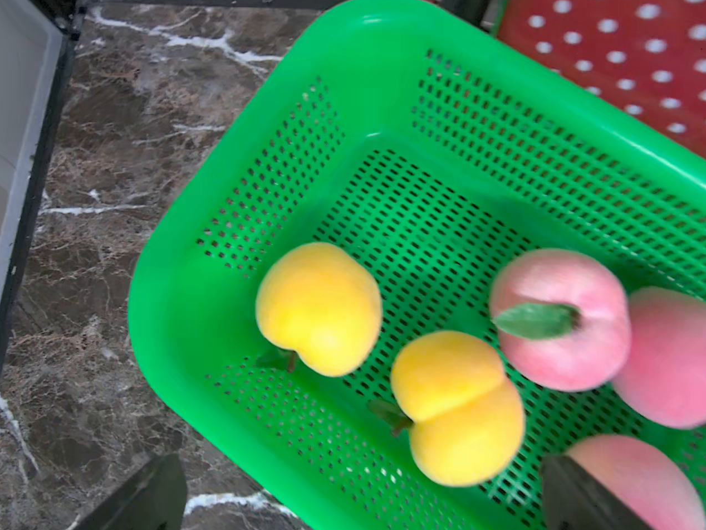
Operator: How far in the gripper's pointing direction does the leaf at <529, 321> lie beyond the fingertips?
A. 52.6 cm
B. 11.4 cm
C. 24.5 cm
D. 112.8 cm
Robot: B
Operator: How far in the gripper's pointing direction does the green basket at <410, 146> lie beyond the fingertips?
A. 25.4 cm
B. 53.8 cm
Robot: A
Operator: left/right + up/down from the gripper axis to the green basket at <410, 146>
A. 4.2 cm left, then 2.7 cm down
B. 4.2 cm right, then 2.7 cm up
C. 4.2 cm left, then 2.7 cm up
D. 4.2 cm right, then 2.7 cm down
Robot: B
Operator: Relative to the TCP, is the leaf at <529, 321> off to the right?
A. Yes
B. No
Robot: A
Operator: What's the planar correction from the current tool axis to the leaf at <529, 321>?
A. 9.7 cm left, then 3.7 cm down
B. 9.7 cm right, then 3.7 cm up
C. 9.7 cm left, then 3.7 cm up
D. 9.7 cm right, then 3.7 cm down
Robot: D
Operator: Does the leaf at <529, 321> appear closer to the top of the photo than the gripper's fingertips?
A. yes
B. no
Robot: A
